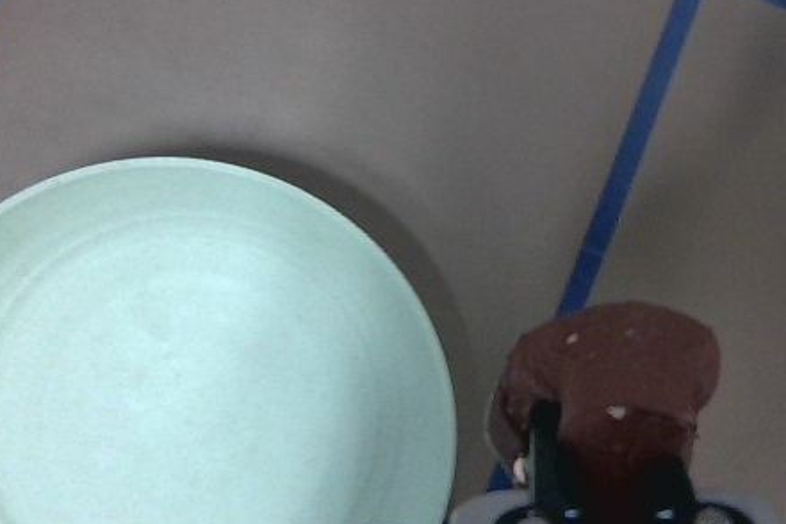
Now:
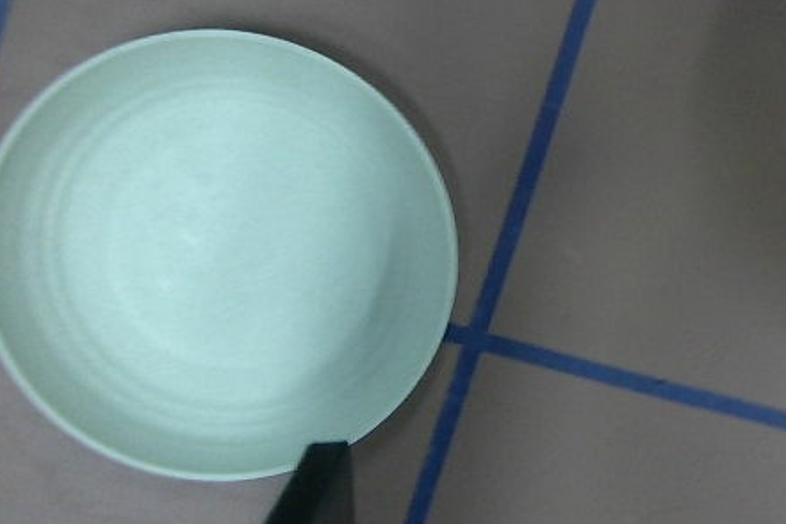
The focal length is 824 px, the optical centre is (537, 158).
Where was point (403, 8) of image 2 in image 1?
[413, 128]
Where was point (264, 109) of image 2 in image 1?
[236, 248]
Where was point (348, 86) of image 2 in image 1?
[333, 227]
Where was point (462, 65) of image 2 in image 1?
[483, 200]
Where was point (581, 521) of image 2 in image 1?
out of view
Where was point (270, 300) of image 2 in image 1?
[229, 486]
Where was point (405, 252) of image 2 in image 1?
[399, 435]
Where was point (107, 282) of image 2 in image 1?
[36, 453]
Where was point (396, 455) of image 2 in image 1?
out of view
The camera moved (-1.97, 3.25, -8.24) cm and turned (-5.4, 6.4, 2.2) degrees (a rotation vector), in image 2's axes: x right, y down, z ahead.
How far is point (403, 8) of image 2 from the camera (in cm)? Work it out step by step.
In image 1: (413, 128)
Lens distortion: small
Corrected for the turn = (413, 128) rotated by (5.4, -6.4, -2.2) degrees = (313, 55)
Shift in x = 313 − 403 = -90 px
Pixels from centre = 313 − 537 = -224 px
Depth = (focal length × move right − pixels from centre × move ahead) ÷ shift = (824 × (-1.97) − (-224) × (-8.24)) ÷ (-90) = (-1623.28 − 1845.76) ÷ (-90) = -3469.04 ÷ (-90) = 38.5 cm
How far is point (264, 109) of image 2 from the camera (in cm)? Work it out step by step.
In image 1: (236, 248)
Lens distortion: small
Corrected for the turn = (236, 248) rotated by (5.4, -6.4, -2.2) degrees = (132, 186)
Shift in x = 132 − 264 = -132 px
Pixels from centre = 132 − 537 = -405 px
Depth = (focal length × move right − pixels from centre × move ahead) ÷ shift = (824 × (-1.97) − (-405) × (-8.24)) ÷ (-132) = (-1623.28 − 3337.2) ÷ (-132) = -4960.48 ÷ (-132) = 37.6 cm
